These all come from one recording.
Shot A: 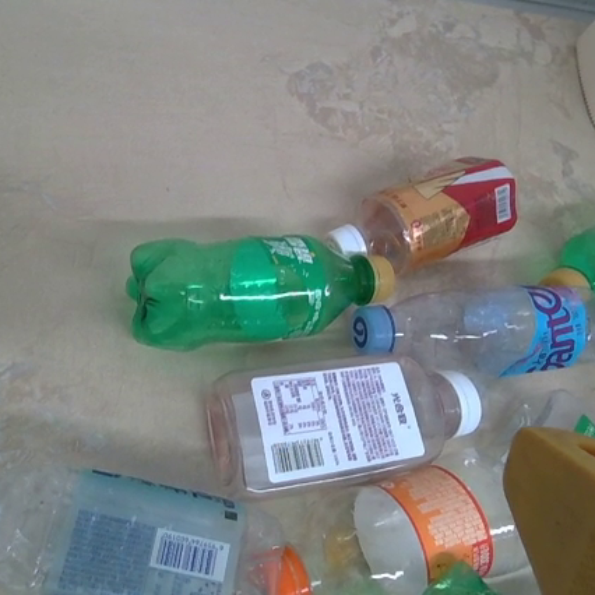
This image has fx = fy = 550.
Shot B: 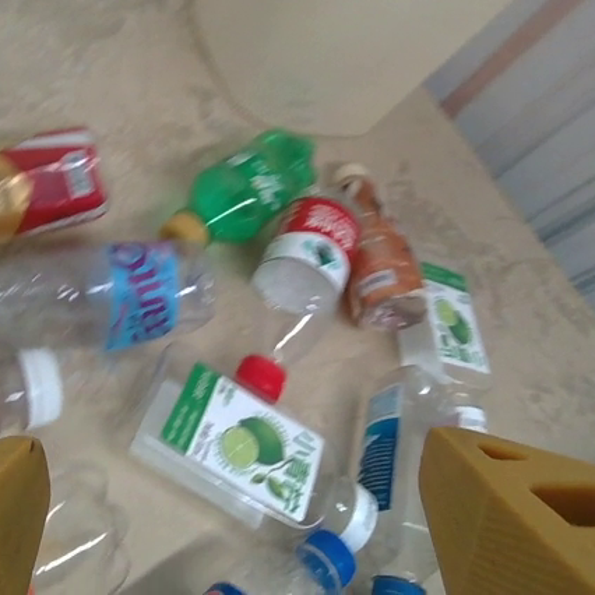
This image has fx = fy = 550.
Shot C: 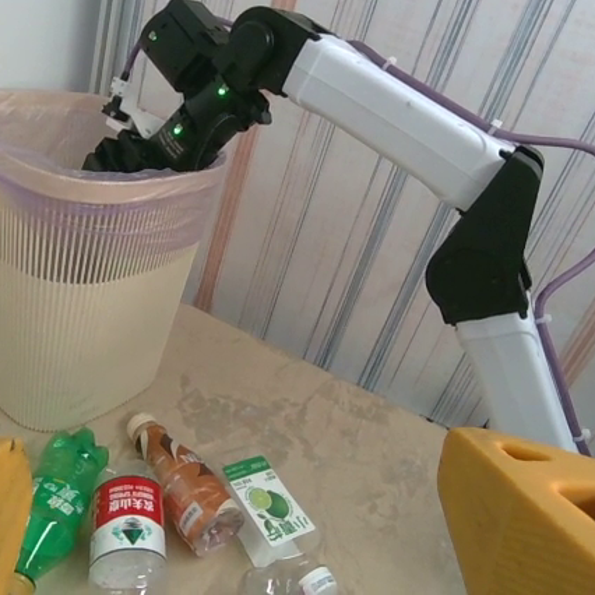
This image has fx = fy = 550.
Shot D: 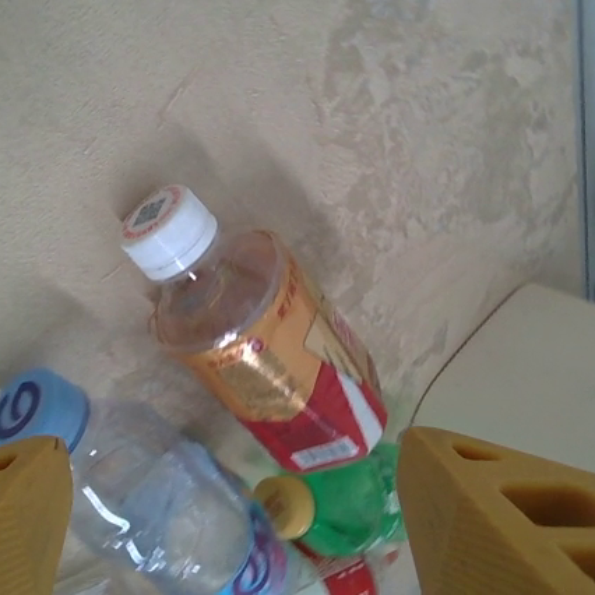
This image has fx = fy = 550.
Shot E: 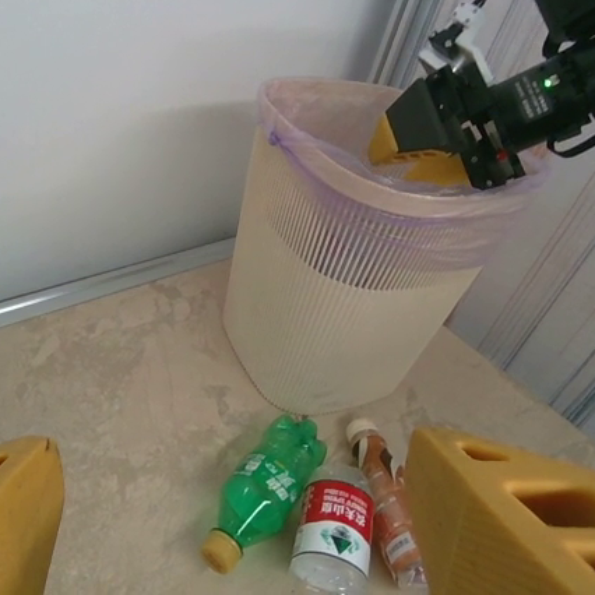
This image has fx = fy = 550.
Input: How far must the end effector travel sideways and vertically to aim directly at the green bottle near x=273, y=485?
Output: You'd go 3.8 centimetres to the right and 30.8 centimetres down.
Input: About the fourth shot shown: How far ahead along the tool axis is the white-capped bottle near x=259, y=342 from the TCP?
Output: Around 8.1 centimetres to go.
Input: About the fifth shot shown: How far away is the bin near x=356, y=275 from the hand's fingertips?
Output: Around 40.0 centimetres to the bin near x=356, y=275.
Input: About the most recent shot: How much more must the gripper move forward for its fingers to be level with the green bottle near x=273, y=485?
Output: Around 26.2 centimetres forward.
